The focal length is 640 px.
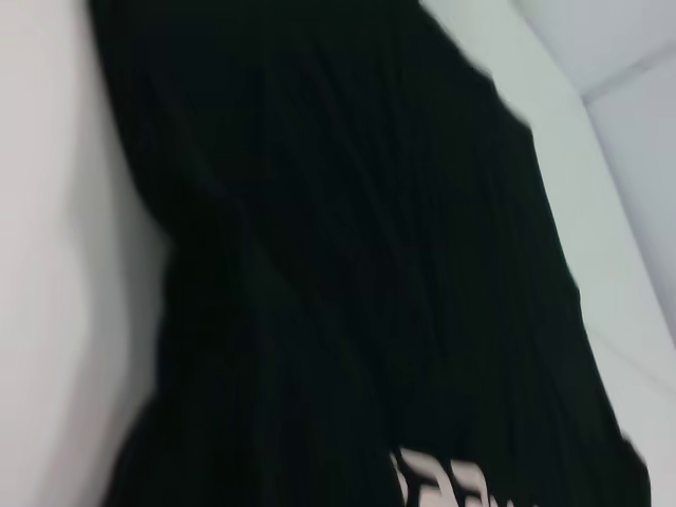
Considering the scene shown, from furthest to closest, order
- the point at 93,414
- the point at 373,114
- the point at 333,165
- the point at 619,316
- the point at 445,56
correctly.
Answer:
the point at 619,316 → the point at 445,56 → the point at 373,114 → the point at 333,165 → the point at 93,414

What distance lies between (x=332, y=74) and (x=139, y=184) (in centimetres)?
20.1

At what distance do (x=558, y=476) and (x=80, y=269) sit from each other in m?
0.334

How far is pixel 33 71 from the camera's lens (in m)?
0.227

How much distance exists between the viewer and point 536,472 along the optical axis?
39.2 cm

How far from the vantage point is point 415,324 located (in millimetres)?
355

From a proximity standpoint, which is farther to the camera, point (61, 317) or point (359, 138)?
point (359, 138)

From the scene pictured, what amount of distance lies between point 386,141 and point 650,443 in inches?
16.18

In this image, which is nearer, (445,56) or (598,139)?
(445,56)

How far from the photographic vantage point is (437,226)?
1.421ft

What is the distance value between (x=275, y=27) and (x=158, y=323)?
21.7 centimetres

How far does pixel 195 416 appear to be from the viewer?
0.200 m

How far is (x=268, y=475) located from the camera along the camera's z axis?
0.699 ft

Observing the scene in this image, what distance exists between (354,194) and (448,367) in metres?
0.111

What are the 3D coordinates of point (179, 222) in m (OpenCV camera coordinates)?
(-0.058, -0.013, 0.245)

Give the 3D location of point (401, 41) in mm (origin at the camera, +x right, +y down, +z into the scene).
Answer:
(58, -177, 529)

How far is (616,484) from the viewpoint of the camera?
479 millimetres

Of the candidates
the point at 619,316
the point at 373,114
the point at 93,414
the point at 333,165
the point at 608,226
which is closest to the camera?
the point at 93,414

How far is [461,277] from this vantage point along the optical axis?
427mm

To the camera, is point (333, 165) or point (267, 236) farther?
point (333, 165)

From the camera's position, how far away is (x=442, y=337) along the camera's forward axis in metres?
0.372

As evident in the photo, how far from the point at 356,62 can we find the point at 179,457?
325mm

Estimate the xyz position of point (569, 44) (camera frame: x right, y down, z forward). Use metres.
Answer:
(0.386, -0.344, 1.050)
